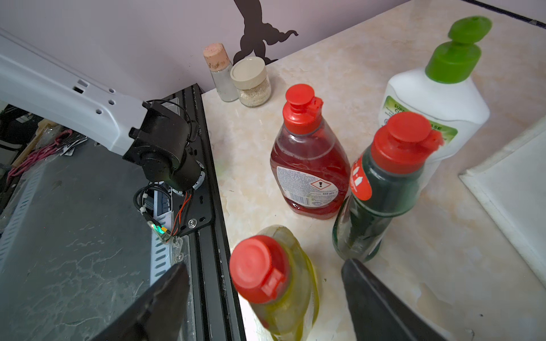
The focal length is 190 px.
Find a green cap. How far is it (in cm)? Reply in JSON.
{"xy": [455, 57], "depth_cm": 15.1}
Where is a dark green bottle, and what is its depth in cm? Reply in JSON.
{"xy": [387, 169], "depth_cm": 11.9}
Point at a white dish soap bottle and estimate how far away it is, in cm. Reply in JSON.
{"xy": [436, 91], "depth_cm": 17.0}
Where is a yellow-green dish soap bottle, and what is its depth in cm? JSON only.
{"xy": [272, 272], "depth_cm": 8.8}
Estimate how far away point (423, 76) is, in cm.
17.7
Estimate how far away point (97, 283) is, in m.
0.322
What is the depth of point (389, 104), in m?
0.216
